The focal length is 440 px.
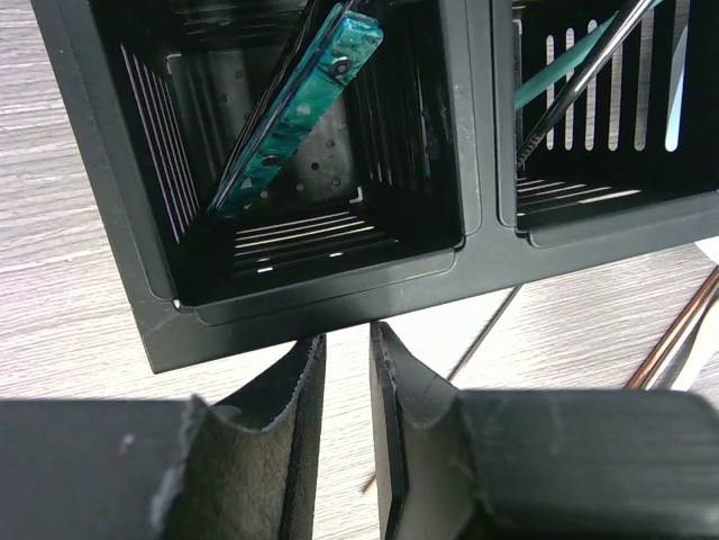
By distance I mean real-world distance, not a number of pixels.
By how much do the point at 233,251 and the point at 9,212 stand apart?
0.424 feet

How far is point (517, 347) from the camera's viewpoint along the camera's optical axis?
0.299 m

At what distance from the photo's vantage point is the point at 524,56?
0.679ft

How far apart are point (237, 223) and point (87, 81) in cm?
11.0

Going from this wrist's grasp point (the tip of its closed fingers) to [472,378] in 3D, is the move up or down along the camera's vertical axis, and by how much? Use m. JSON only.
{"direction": "down", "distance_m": 0.053}

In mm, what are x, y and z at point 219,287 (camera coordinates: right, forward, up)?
(-37, 117, -4)

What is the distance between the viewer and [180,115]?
18.7 cm

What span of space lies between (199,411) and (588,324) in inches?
12.91

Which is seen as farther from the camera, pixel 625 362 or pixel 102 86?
pixel 625 362

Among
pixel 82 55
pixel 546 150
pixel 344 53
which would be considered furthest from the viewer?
pixel 546 150

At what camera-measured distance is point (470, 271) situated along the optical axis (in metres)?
0.121

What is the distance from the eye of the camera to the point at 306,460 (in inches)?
2.95

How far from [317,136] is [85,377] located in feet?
0.572

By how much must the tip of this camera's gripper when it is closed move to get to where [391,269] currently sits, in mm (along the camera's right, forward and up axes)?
(11, -34, 19)

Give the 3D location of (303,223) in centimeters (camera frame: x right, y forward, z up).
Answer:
(-2.4, 18.6, 2.1)

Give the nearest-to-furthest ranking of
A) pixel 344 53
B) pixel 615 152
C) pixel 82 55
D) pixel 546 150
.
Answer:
pixel 82 55, pixel 344 53, pixel 615 152, pixel 546 150

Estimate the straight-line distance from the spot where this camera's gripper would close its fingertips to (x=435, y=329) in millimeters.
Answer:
140

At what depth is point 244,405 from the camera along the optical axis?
77 millimetres

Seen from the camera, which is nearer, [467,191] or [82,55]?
[82,55]

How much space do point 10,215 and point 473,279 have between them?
0.211 m

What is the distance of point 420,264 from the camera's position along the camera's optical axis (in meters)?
0.117

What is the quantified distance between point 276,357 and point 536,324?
17.4 centimetres

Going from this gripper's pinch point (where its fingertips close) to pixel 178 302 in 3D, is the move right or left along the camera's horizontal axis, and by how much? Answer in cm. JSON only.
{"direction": "left", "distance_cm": 4.0}

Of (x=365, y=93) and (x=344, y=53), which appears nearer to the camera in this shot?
(x=344, y=53)

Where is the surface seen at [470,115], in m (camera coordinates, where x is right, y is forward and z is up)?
(0.027, 0.109, 0.039)

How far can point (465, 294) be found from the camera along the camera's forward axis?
0.404 feet

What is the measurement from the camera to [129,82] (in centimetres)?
10.4
